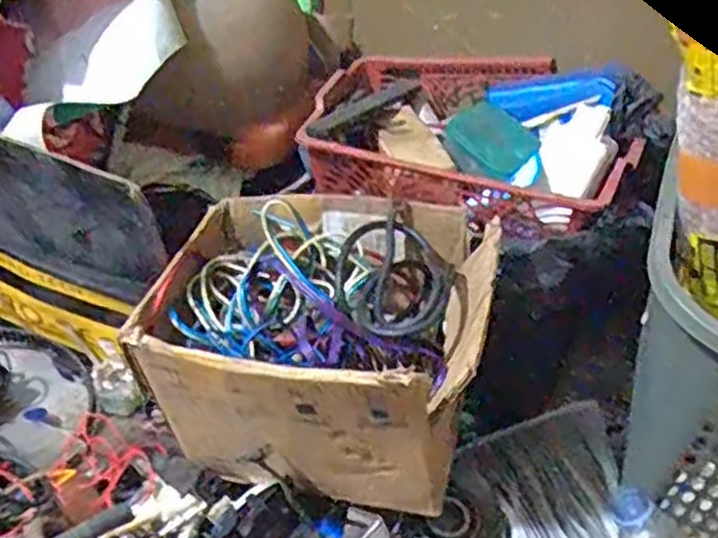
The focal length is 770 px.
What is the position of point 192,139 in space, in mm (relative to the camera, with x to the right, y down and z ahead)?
(-194, -151, 896)

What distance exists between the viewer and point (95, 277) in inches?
33.85

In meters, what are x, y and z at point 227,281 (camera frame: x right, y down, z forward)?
(-0.132, 0.013, 0.769)

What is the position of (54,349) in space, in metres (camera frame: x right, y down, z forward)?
(-0.390, 0.103, 0.982)

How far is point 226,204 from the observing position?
78.6cm

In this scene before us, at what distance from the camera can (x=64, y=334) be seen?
0.963 m

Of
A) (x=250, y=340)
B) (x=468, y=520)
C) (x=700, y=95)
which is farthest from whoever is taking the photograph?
(x=468, y=520)

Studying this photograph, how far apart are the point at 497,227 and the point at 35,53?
0.482 meters

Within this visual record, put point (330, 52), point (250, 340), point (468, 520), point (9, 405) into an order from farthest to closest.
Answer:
point (330, 52) → point (9, 405) → point (468, 520) → point (250, 340)

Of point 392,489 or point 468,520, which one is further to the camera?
point 468,520

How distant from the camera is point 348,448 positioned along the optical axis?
670 millimetres

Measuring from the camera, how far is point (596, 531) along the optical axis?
76.7 cm

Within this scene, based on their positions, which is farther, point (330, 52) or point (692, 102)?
point (330, 52)

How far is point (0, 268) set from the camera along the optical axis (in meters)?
0.919

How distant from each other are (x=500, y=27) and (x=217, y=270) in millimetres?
524

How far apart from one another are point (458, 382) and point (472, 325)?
0.070m

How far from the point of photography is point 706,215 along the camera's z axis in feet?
2.108

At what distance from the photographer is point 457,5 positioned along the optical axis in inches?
39.83

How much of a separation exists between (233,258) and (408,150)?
0.751 feet

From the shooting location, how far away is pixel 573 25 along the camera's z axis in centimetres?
101.2

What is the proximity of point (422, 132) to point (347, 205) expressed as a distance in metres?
0.145

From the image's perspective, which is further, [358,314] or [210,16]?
[210,16]

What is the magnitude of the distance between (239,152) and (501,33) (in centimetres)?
39.3
